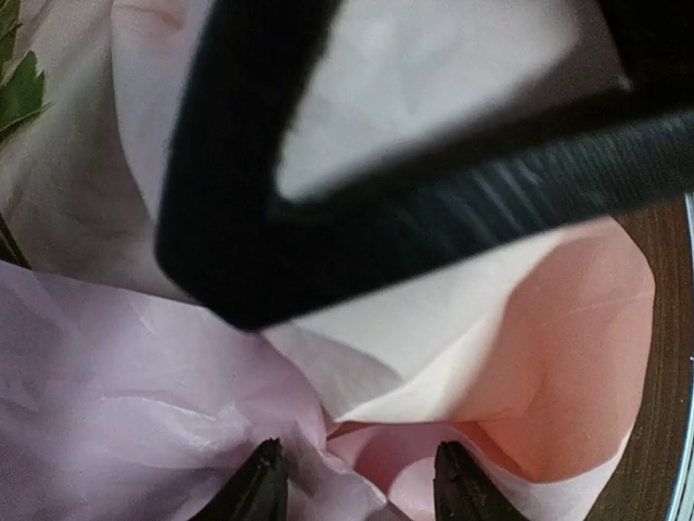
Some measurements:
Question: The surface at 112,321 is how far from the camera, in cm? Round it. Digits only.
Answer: 9

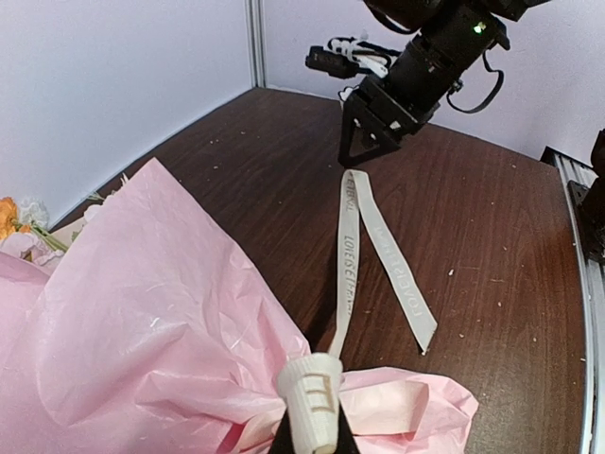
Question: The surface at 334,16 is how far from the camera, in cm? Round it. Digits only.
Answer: 58

